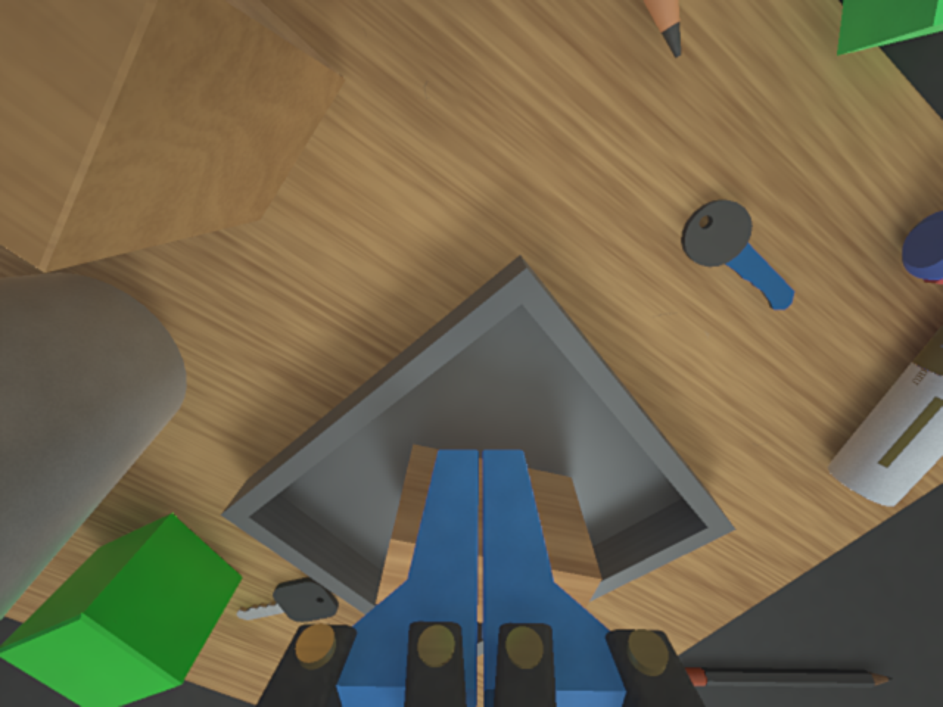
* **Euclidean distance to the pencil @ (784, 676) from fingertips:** 25.1 cm.
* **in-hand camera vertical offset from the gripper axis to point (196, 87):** Up: 7.2 cm.
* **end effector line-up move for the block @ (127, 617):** Left: 12.7 cm, down: 8.9 cm.
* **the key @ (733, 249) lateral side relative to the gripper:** Right.
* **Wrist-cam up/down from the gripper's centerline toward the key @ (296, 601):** Down.
